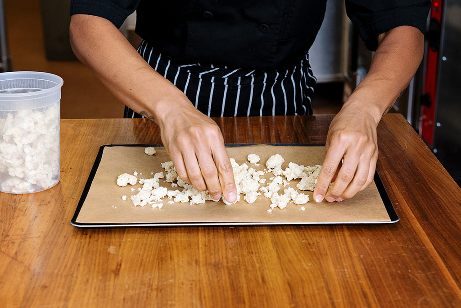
The z-distance from the camera to the parchment paper at (212, 211) is one hundred centimetres.
Comparing how far the point at (221, 95) and the point at (211, 180) are from the camera, the farther is the point at (221, 95).
A straight line from the parchment paper at (212, 211) to the point at (79, 154) would be twenty-nine centimetres long.
The point at (211, 180) and the black and white striped apron at (237, 88) are thirty-nine centimetres apart.
The distance between the lens and the black and white striped apron at (237, 88) is one hundred thirty-five centimetres.
